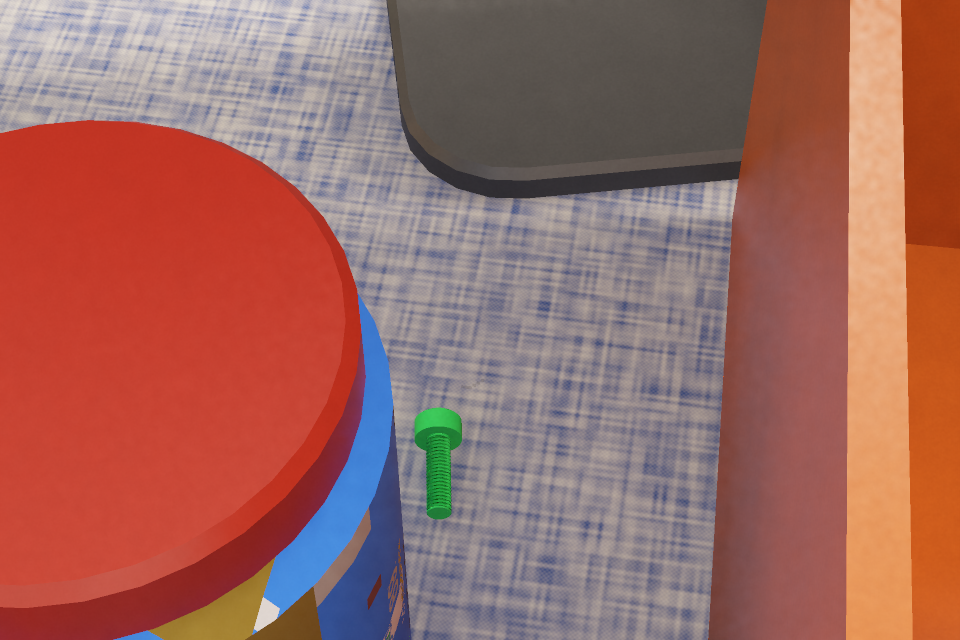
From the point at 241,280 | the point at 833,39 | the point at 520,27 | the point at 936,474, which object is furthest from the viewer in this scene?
the point at 520,27

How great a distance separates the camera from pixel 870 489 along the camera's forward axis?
0.160m

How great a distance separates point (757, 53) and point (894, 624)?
28.3cm

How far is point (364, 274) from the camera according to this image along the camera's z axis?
393 millimetres

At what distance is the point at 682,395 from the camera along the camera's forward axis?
0.373m

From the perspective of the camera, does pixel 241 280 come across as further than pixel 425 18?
No

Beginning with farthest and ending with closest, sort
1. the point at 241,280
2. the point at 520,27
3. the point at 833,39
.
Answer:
the point at 520,27 → the point at 241,280 → the point at 833,39

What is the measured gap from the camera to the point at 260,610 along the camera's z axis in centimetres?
23.8

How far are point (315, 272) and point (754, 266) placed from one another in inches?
3.71

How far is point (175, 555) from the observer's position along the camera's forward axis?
223 mm

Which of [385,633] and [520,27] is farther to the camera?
[520,27]

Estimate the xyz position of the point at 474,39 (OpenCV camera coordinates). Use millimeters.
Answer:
(-1, -65, 423)

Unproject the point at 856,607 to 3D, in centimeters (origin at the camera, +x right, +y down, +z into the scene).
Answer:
(3.2, 2.4, 15.3)

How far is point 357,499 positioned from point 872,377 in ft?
0.325

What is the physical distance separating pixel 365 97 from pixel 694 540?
0.138 meters

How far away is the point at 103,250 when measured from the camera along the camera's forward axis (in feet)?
0.826

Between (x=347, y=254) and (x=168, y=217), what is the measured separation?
142mm

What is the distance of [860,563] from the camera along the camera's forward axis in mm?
156

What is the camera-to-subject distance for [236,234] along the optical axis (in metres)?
0.253

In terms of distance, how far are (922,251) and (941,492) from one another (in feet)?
0.201

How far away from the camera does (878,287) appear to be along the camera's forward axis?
0.174 meters

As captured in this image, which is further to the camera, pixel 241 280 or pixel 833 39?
pixel 241 280

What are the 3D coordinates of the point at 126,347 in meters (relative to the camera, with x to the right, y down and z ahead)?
(-0.047, 0.004, 0.242)
